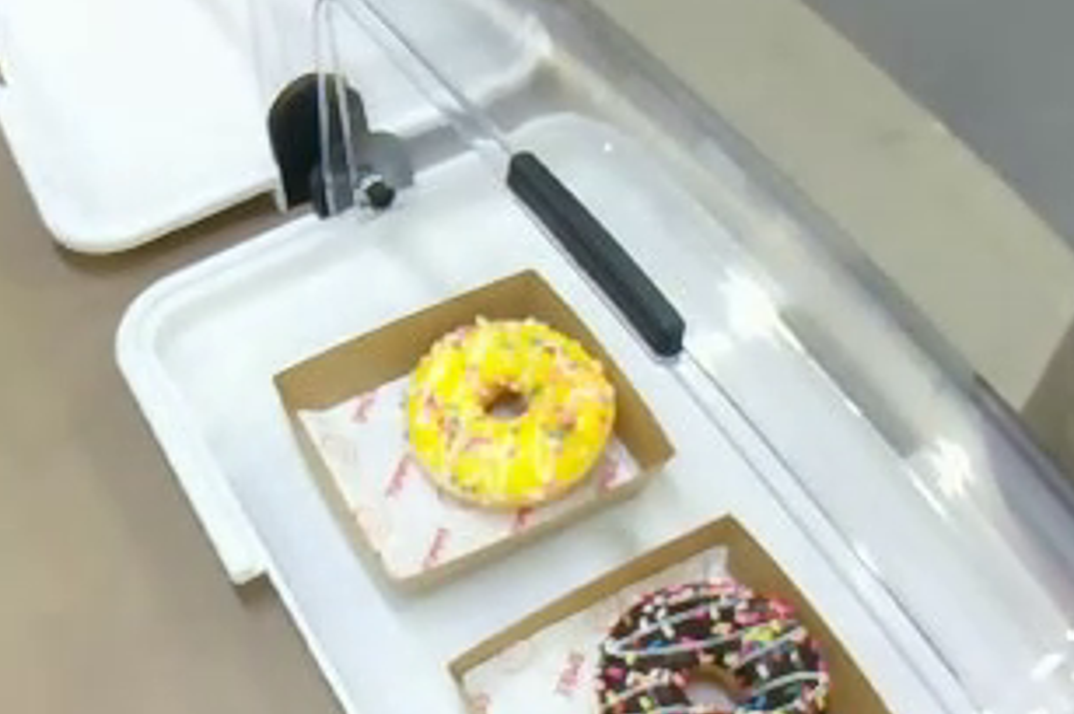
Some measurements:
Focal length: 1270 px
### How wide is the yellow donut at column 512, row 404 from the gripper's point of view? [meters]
The yellow donut at column 512, row 404: about 0.094 meters.

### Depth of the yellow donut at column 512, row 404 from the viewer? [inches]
About 22.3 inches from the camera.

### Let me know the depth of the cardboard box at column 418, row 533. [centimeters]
It's 56.4 centimeters away.

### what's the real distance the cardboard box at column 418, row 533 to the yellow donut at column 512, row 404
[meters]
Roughly 0.073 meters in a straight line.

